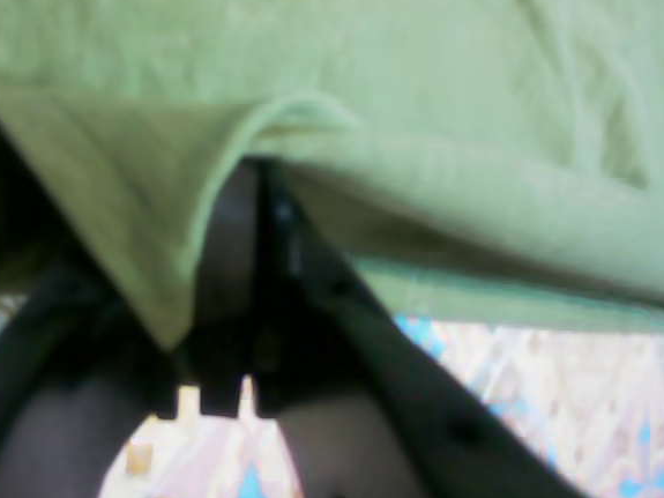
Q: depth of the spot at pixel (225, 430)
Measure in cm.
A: Maybe 16.9 cm.
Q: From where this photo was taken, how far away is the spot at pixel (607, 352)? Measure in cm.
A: Close to 31.1 cm.
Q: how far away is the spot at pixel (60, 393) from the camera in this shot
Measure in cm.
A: Close to 7.3 cm.
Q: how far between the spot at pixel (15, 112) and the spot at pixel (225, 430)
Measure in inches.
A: Just about 4.0 in.
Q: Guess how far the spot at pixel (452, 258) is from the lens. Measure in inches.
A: The camera is 8.2 in from the spot at pixel (452, 258).
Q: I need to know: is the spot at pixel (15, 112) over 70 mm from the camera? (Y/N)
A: Y.
